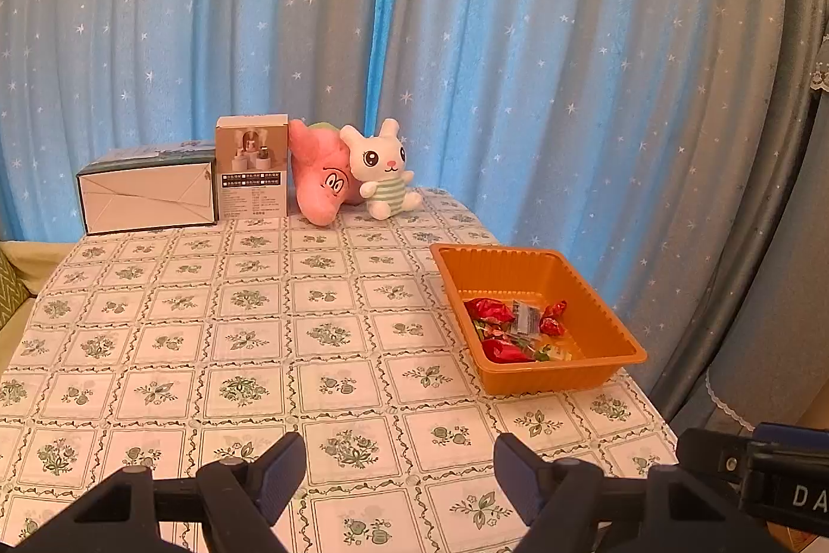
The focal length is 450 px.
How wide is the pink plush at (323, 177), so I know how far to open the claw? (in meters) Best guess: 0.110 meters.
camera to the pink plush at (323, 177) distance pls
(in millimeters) 795 millimeters from the camera.
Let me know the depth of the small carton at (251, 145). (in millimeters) I'd say 721 millimeters.
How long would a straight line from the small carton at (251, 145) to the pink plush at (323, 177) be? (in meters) It comes to 0.152 meters.
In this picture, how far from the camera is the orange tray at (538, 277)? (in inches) It's about 26.5 inches away.
